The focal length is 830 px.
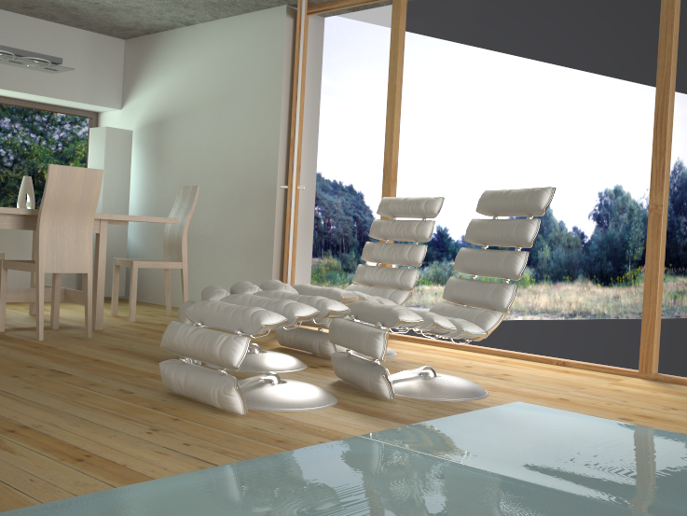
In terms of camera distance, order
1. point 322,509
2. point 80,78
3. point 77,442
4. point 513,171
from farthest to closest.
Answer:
1. point 80,78
2. point 513,171
3. point 77,442
4. point 322,509

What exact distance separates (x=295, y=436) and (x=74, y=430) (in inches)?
29.1

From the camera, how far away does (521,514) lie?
7.05 ft

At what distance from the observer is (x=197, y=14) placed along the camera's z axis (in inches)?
265

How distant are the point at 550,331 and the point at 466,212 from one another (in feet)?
3.11

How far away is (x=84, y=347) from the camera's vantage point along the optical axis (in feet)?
14.9

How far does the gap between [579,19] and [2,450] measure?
398 cm

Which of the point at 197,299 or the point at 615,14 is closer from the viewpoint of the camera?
the point at 615,14

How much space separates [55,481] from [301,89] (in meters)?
3.80

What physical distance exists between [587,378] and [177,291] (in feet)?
12.6

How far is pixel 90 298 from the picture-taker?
4954 millimetres

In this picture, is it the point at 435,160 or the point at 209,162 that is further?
the point at 209,162

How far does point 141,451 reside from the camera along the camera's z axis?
2.52m

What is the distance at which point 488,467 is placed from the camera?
8.50 feet

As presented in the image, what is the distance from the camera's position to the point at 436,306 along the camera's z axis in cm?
411

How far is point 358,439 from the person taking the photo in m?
2.83

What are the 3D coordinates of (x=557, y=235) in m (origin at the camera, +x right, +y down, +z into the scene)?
(1.28, -0.13, 4.98)

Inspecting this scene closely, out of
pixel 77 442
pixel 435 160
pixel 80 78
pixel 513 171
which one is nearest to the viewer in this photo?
pixel 77 442

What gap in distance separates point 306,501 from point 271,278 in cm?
429

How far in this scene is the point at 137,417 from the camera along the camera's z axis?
296 centimetres

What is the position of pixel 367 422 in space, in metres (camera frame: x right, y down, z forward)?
(0.09, 0.62, 3.11)

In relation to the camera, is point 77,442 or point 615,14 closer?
point 77,442

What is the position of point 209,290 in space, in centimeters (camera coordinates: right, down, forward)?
(-69, 17, 422)
